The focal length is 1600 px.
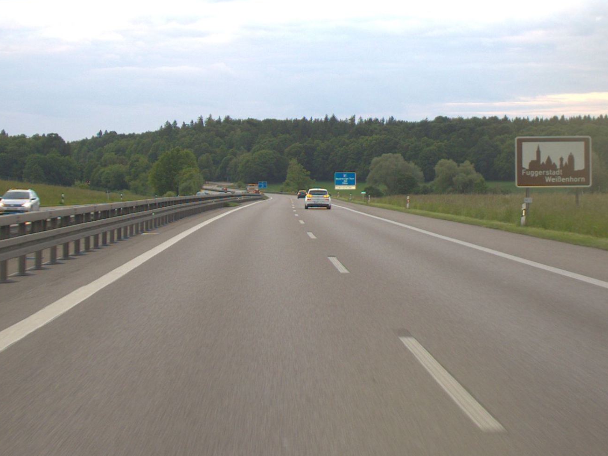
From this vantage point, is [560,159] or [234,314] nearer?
[234,314]

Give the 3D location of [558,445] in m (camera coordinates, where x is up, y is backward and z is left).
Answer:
(-1.27, -9.46, -1.50)

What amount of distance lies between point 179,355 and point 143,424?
13.0 ft

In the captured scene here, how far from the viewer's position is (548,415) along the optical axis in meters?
10.7

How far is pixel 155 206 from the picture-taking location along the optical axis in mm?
53229

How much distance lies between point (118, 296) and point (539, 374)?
952cm

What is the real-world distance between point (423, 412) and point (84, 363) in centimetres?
387

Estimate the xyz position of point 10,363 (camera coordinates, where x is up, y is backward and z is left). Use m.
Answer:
(-1.13, -13.42, 2.46)

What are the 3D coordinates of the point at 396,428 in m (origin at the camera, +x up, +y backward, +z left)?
(-1.25, -10.06, -0.58)

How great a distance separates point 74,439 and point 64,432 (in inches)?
10.2

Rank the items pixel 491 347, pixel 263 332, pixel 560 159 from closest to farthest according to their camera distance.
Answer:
pixel 491 347 → pixel 263 332 → pixel 560 159

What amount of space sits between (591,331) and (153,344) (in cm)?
487

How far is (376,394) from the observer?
11717 mm

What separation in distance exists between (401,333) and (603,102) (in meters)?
48.6

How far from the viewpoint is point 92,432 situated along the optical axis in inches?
383

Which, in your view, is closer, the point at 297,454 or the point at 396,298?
the point at 297,454

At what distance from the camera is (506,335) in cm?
1638

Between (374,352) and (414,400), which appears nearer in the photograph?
(414,400)

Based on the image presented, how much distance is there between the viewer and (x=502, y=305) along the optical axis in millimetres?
20264

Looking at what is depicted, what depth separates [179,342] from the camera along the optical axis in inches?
600

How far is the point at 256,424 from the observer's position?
33.5ft

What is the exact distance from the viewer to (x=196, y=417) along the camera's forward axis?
10.5m

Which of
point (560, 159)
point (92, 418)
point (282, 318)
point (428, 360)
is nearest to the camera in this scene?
point (92, 418)
